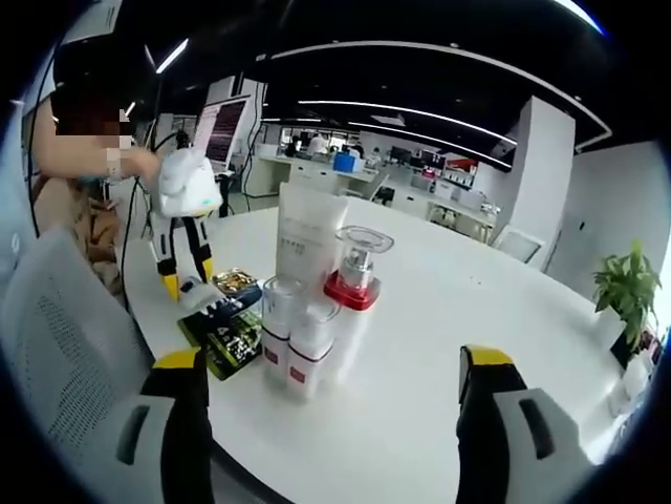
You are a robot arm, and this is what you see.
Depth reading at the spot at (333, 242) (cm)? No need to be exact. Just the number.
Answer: 16
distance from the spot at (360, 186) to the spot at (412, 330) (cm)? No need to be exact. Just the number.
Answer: 274
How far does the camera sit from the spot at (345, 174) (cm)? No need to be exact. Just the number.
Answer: 267
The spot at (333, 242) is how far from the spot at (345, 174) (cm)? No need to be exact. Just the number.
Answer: 269
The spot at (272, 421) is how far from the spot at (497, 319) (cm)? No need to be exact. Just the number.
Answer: 45
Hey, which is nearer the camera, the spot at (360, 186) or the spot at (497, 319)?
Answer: spot at (497, 319)
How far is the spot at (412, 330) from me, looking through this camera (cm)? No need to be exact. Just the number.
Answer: 31
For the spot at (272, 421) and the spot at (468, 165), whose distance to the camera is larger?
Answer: spot at (468, 165)
